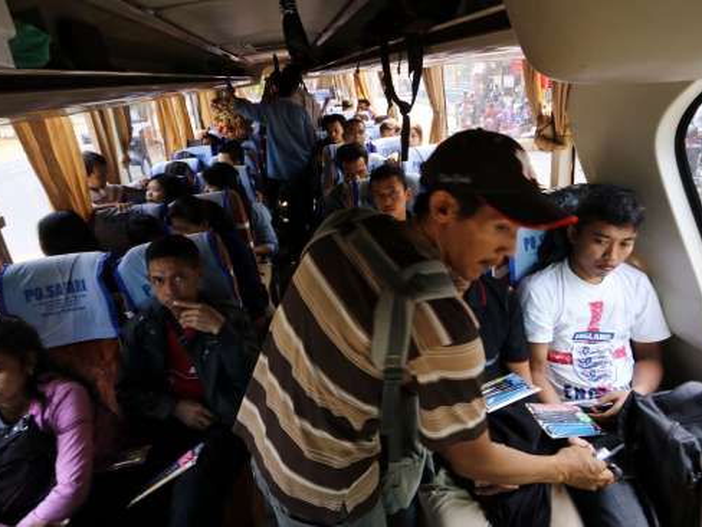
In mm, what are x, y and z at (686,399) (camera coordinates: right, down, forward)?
(1326, 538, 1905)

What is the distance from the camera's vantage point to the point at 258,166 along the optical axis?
7656 millimetres

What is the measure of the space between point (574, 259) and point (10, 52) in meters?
2.30

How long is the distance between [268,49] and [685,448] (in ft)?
18.5

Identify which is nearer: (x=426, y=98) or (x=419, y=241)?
(x=419, y=241)

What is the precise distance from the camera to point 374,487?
138cm

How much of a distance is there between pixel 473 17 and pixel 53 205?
4.42 metres

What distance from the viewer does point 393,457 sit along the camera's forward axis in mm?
1239

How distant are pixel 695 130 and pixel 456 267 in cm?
168

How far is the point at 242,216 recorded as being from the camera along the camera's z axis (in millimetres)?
3800

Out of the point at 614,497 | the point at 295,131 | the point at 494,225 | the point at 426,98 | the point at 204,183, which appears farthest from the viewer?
the point at 426,98

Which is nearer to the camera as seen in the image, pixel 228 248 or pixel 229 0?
pixel 229 0

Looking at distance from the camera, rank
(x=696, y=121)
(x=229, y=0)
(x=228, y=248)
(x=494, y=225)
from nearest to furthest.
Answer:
1. (x=494, y=225)
2. (x=696, y=121)
3. (x=229, y=0)
4. (x=228, y=248)

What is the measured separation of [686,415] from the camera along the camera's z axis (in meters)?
1.87

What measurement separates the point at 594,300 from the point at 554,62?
1852mm

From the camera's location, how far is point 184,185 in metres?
4.33

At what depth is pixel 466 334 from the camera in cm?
104

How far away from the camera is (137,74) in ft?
7.93

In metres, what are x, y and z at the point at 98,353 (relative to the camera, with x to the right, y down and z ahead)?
(-1.37, 0.49, 2.49)

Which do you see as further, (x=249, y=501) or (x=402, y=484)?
(x=249, y=501)

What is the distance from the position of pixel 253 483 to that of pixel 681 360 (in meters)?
2.21

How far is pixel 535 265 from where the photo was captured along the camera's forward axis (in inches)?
98.4

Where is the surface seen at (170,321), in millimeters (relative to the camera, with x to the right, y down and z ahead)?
(-843, 271, 2154)
